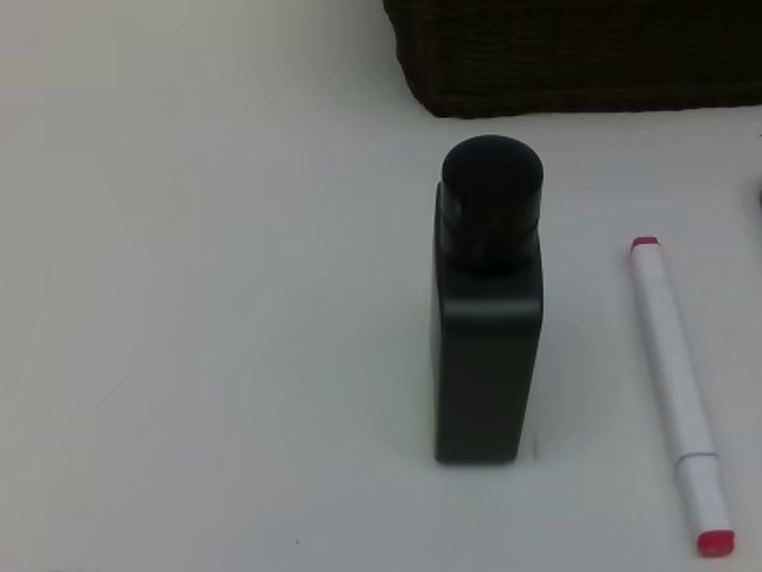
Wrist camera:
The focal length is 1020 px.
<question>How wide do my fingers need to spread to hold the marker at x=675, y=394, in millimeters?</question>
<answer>17 mm</answer>
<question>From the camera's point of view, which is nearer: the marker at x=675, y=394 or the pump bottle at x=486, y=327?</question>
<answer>The pump bottle</answer>
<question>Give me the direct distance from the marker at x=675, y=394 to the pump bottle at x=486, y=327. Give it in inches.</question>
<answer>4.9 in</answer>
